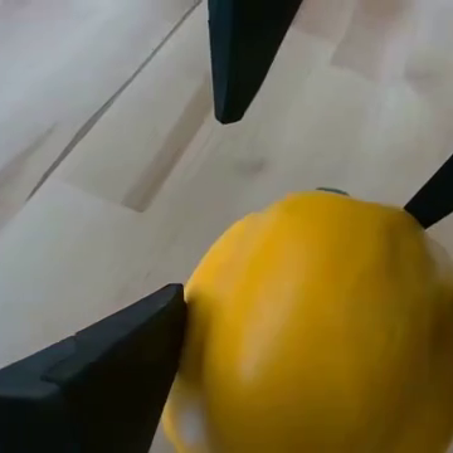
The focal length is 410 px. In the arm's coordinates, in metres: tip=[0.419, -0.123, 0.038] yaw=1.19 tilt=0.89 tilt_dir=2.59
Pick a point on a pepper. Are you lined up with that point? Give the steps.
Pepper: pixel (321, 313)
Where the gripper would land if lowered straight down: (325, 301)
Gap right in the picture ≈ -0.008 m
Gap up in the picture ≈ -0.011 m
Picture right, in the arm's axes = (cos(yaw), sin(yaw)) = (cos(1.19), sin(1.19)) = (0.372, 0.928)
Picture up, in the arm's axes = (-sin(yaw), cos(yaw)) = (-0.928, 0.372)
Move = gap right · picture right + gap up · picture up = -0.008 · (0.372, 0.928) + (-0.011) · (-0.928, 0.372) = (0.007, -0.012) m
Target = tip + move = (0.419, -0.123) + (0.007, -0.012) = (0.426, -0.135) m
Distance to move = √(0.007² + (-0.012)²) = 0.014 m
Lined up (within 0.02 m)? 0.014 < 0.02, so yes
